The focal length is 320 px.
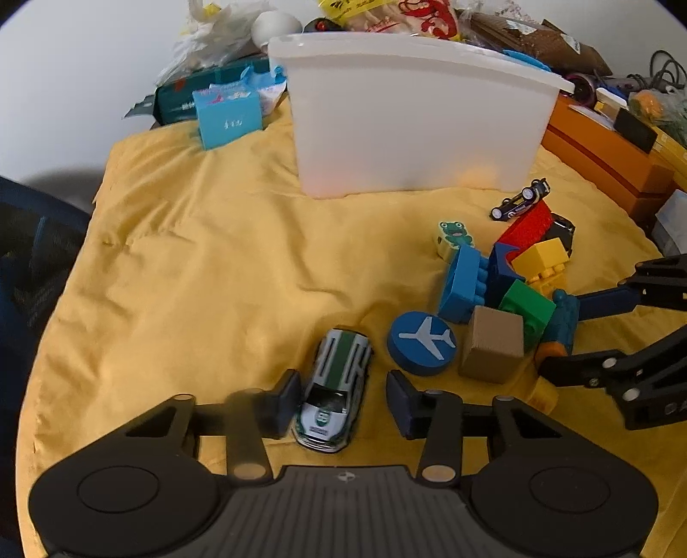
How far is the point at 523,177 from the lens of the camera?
0.916ft

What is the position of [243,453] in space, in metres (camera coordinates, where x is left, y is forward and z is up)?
(0.023, 0.067, -0.035)

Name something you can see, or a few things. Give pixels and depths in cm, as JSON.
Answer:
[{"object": "white-and-green toy car", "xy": [335, 395], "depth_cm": 13.6}, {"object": "blue box", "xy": [228, 116], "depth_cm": 32.6}, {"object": "yellow cloth", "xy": [193, 258], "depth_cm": 21.3}]

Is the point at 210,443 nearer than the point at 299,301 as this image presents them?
Yes

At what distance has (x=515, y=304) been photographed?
0.164m

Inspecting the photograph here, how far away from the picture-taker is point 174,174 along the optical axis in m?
0.291

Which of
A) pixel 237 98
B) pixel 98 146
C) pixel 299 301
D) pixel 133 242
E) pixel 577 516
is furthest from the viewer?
pixel 98 146

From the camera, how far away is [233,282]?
0.655 feet

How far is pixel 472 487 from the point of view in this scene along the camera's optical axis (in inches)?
2.11

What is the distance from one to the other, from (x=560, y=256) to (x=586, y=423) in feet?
0.386

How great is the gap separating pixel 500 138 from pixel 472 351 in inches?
8.36

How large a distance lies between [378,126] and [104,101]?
0.694 metres

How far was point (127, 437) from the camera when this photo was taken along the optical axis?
0.209 feet

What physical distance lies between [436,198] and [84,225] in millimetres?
691

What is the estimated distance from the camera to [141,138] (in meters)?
0.322

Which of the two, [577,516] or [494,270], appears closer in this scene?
[577,516]

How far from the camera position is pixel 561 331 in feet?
0.527

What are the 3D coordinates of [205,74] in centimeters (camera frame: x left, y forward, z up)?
(22.1, 38.2, 37.1)
